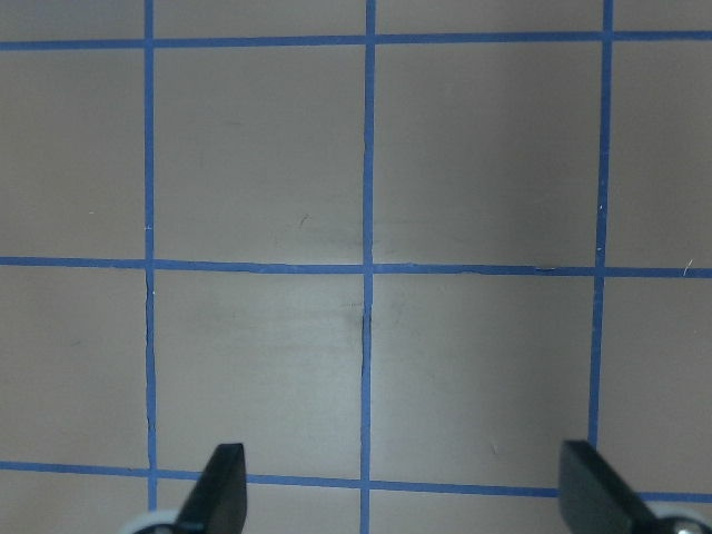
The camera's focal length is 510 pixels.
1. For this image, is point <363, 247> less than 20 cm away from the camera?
no
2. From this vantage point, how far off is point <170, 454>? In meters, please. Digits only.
0.579
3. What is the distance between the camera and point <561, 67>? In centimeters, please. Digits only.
52.4
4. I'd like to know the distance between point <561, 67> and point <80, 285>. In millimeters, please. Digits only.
567
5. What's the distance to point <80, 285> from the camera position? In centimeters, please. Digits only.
57.5
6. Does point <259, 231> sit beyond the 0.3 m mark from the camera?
yes
